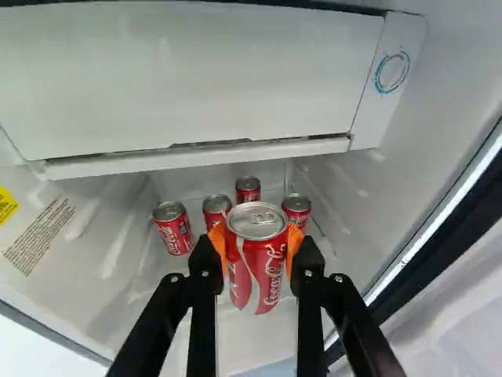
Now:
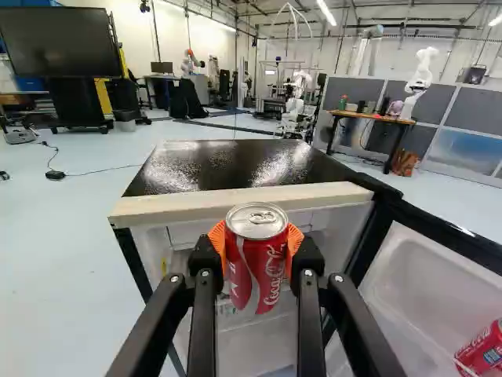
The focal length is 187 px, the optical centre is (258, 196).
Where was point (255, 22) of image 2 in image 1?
out of view
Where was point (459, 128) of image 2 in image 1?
out of view
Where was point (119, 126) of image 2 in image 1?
hidden
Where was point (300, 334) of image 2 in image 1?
on the gripper
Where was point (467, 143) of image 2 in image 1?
out of view
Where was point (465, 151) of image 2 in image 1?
out of view
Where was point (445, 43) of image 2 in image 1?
out of view
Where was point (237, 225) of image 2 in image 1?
moved
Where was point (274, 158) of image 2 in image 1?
out of view
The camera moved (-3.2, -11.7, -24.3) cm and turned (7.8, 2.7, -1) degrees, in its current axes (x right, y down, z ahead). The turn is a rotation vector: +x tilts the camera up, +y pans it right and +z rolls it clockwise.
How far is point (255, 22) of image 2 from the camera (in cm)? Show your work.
In image 1: out of view, so can't triangulate
Depth by eye ≈ 691.3 cm
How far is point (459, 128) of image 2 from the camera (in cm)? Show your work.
In image 1: out of view, so can't triangulate
Depth by eye ≈ 254.3 cm
